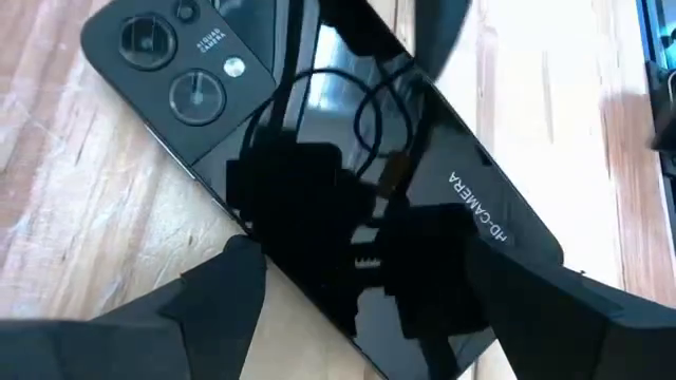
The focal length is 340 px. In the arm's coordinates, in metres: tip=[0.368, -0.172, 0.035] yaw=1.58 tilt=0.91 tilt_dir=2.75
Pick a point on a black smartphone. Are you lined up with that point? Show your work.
Black smartphone: at (349, 190)
Spot straight below the gripper: (372, 253)
Offset right in the picture ≈ -0.010 m
Offset up in the picture ≈ 0.018 m
Picture right, in the arm's axes = (cos(yaw), sin(yaw)) = (cos(1.58), sin(1.58)) = (-0.009, 1.000)
Picture up, in the arm's axes = (-sin(yaw), cos(yaw)) = (-1.000, -0.009)
Move = offset right × picture right + offset up × picture up = -0.010 × (-0.009, 1.000) + 0.018 × (-1.000, -0.009) = (-0.018, -0.010) m
Target = tip + move = (0.368, -0.172) + (-0.018, -0.010) = (0.350, -0.182) m
Length of the move = √((-0.018)² + (-0.010)²) = 0.021 m
Lined up (within 0.02 m)? 0.021 ≥ 0.02, so no
